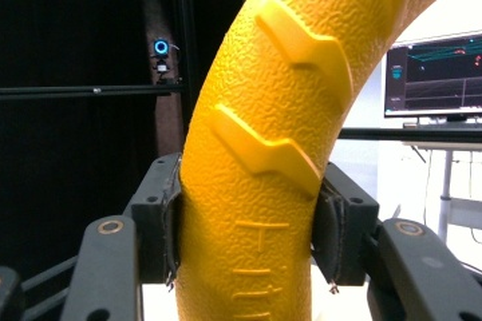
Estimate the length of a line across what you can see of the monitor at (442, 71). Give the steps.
Actual span ≈ 33.3 cm
Opposite edges: (442, 39), (442, 117)
Apparent span = 117 − 39 = 78 px
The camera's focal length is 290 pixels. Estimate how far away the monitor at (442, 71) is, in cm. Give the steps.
Distance = focal length × actual span / apparent span = 290 × 33.3 / 78 = 123.8 cm
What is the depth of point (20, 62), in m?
1.023
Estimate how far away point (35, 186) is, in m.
1.101
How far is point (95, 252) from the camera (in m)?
0.061
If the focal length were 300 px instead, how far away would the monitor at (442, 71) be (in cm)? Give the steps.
Distance = focal length × actual span / apparent span = 300 × 33.3 / 78 = 128.1 cm
